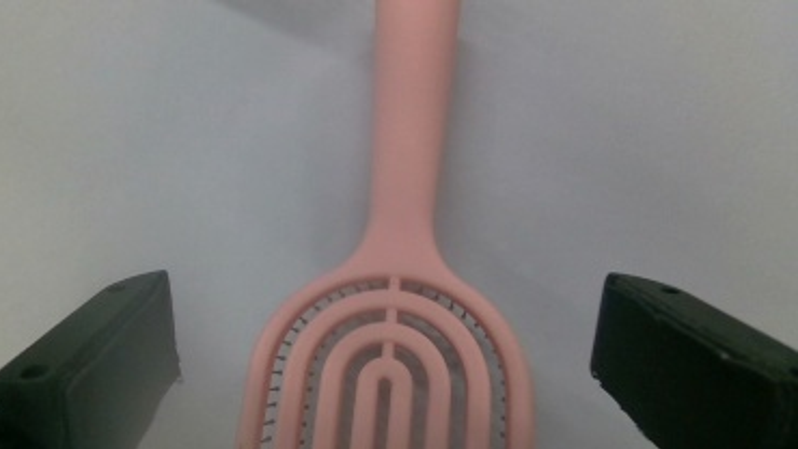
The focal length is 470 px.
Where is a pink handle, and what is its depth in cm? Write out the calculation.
Pixel: (415, 22)
Opposite edges: (376, 115), (445, 122)
Size in pixels = √((445 - 376)² + (122 - 115)²) = 69 px
Real size ≈ 2.2 cm
Distance from the camera = focal length · real size / size in pixels = 470 · 2.2 / 69 = 15.0 cm
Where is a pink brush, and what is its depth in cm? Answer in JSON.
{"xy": [387, 426], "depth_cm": 12.3}
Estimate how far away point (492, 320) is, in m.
0.126
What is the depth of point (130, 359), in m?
0.075
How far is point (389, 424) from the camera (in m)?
0.119
